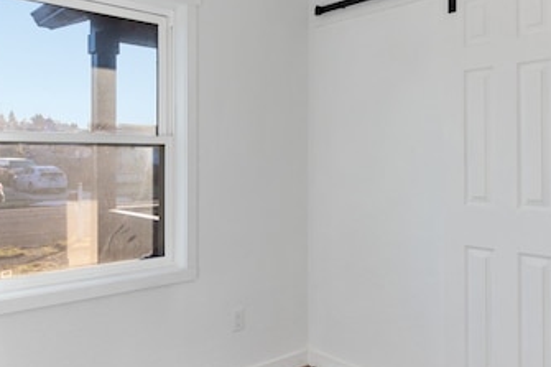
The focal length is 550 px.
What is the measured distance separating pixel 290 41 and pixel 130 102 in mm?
1043

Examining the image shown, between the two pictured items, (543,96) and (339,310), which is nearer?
(543,96)

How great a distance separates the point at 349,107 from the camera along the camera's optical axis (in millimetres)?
3113

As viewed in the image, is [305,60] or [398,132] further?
[305,60]

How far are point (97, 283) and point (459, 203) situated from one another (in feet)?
5.58

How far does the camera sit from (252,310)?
10.3ft

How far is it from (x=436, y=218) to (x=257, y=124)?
1.14m

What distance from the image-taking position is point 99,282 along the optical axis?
8.53 feet

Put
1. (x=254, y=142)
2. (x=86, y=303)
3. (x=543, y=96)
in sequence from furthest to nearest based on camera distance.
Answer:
(x=254, y=142) → (x=86, y=303) → (x=543, y=96)

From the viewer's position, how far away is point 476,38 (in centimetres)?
239

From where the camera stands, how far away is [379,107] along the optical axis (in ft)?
9.63

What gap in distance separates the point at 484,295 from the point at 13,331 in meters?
2.01

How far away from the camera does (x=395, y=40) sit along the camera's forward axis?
2834 millimetres

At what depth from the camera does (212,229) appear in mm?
2981

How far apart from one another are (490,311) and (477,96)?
957 mm

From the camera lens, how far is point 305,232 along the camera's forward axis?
3.39 metres

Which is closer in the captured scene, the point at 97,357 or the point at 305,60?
the point at 97,357

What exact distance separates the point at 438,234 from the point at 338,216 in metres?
0.72

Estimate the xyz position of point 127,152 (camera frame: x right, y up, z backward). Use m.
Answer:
(-0.72, 0.15, -2.78)

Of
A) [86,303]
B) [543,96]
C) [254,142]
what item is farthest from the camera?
[254,142]

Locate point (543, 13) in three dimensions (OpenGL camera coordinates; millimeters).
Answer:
(1083, 682, -2160)

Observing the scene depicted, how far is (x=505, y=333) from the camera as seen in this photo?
7.50 ft

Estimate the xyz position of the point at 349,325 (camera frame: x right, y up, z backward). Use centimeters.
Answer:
(43, -82, -312)
